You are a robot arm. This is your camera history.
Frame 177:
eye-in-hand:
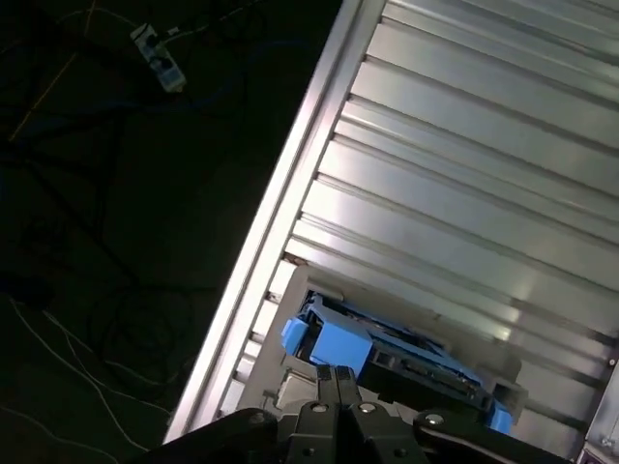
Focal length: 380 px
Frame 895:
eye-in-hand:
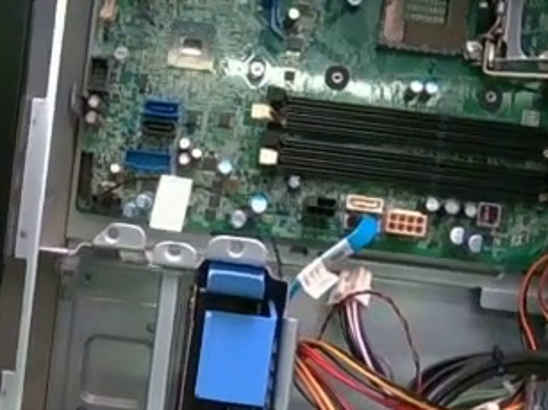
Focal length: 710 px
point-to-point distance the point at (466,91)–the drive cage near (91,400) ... 24.1 centimeters
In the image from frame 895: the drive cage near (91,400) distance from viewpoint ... 34.5 centimeters
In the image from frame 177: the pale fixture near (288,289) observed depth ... 34.4 centimeters
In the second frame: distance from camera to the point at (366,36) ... 36.2 centimeters
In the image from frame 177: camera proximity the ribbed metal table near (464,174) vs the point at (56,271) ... the ribbed metal table near (464,174)
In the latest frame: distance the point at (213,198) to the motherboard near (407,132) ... 9.8 centimeters
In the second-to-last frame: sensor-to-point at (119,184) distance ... 120.9 centimeters
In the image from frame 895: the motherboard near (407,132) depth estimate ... 35.2 centimeters
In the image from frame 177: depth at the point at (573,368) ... 33.8 centimeters
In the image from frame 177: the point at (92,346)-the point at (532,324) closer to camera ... the point at (532,324)
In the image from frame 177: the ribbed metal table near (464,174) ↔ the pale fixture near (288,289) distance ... 19.2 centimeters
